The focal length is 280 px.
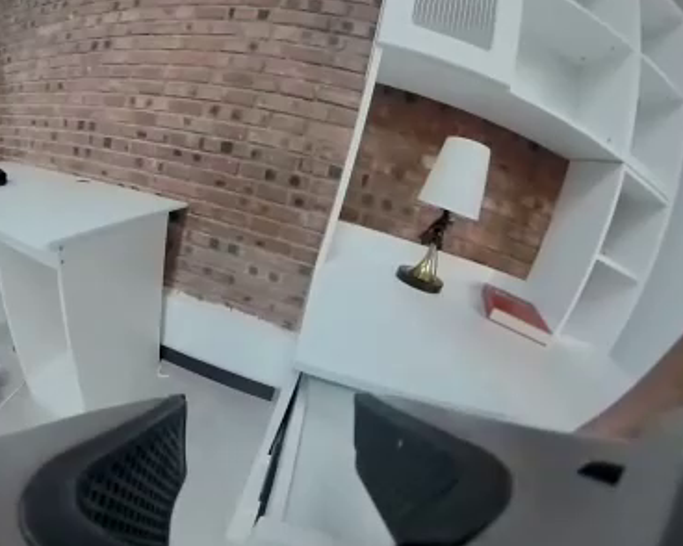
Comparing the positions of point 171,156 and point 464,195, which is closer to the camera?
point 464,195

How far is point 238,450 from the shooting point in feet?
3.021

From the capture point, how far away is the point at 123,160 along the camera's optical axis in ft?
2.738

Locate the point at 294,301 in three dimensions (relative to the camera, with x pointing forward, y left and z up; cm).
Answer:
(105.1, 17.6, -11.1)

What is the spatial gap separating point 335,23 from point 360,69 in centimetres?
17.8

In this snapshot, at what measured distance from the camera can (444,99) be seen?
28.78 inches

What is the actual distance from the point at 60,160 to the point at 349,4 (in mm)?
1367

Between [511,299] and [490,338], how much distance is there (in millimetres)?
310

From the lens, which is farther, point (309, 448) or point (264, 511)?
point (309, 448)

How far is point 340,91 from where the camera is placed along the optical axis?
79.7 cm

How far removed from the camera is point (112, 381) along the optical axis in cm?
71.9

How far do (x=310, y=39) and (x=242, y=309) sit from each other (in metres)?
1.005

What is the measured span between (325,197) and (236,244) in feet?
1.199

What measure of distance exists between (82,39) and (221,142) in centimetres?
86.3

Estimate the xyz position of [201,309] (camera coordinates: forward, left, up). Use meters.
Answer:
(1.036, 0.561, -0.155)

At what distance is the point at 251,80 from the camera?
2.521ft

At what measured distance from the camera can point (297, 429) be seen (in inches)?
14.99

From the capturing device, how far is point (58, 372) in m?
0.703

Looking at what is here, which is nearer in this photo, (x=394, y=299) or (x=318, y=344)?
(x=318, y=344)

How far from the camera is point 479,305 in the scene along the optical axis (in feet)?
2.564

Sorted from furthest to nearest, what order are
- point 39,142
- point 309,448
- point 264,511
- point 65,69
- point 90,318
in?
point 39,142 → point 65,69 → point 90,318 → point 309,448 → point 264,511

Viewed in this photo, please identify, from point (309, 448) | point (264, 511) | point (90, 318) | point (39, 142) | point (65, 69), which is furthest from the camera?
point (39, 142)

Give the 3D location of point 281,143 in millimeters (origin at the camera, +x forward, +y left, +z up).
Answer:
(849, 185, 425)
